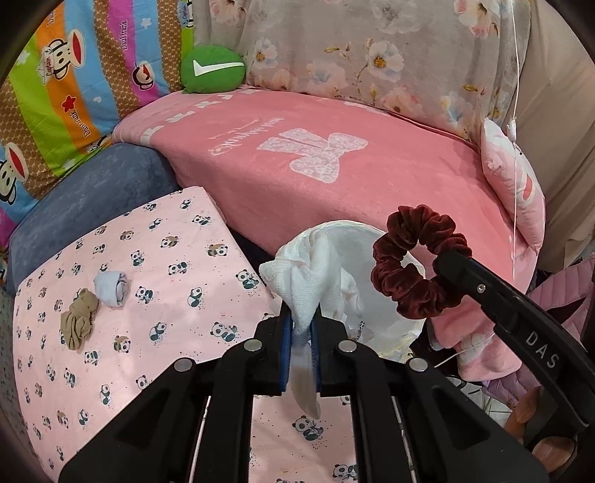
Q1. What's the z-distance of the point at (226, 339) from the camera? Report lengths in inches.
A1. Looks like 10.6 in.

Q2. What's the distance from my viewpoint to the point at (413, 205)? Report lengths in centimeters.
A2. The point at (413, 205) sits about 42.3 cm away.

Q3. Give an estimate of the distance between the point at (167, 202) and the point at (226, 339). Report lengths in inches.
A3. My estimate is 13.1 in.

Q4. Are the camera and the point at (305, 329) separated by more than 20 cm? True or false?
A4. false

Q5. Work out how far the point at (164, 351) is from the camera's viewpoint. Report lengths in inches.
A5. Somewhere near 9.5 in.

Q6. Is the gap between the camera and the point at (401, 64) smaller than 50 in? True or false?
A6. true

